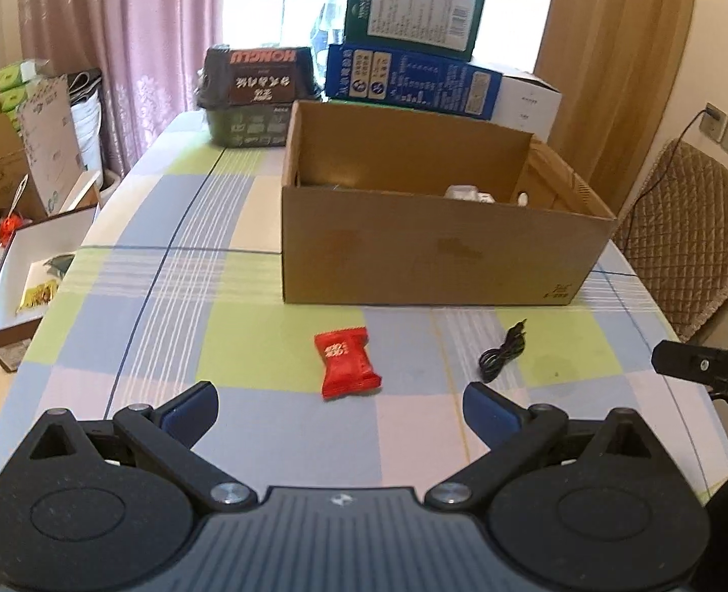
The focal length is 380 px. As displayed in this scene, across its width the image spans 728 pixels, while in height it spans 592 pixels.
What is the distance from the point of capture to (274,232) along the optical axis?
432 mm

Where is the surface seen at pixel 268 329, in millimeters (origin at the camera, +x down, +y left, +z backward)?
(30, 87, -334)

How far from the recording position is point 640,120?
2.510 feet

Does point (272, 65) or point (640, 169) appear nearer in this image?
point (272, 65)

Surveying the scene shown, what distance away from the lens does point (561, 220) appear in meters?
0.312

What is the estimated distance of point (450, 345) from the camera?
13.75 inches

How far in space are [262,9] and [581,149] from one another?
1.379m

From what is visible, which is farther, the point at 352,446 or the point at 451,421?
the point at 451,421

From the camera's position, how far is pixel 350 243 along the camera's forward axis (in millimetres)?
311

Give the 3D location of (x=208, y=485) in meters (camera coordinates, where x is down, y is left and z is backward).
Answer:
(0.036, 0.029, -0.060)

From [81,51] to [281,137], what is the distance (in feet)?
4.612

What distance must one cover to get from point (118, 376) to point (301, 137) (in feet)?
1.095

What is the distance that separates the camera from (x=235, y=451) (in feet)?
0.814

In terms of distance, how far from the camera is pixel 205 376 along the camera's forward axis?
0.288m

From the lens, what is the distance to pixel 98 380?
26.1 cm

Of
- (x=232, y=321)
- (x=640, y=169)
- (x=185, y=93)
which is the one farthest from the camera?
(x=185, y=93)

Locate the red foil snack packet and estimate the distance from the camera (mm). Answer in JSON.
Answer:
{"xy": [347, 362], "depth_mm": 294}

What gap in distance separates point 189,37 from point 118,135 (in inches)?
21.10

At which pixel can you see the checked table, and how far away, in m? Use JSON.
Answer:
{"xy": [157, 295], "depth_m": 0.339}
